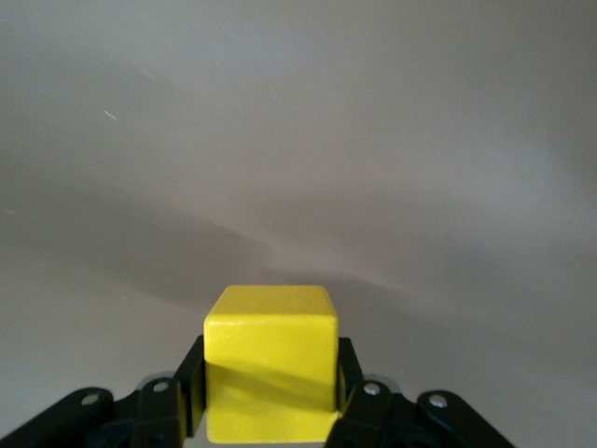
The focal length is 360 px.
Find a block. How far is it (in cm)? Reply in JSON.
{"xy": [270, 358], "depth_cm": 13.4}
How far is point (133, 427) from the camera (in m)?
0.091
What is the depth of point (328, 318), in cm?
13.8
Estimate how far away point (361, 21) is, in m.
0.199
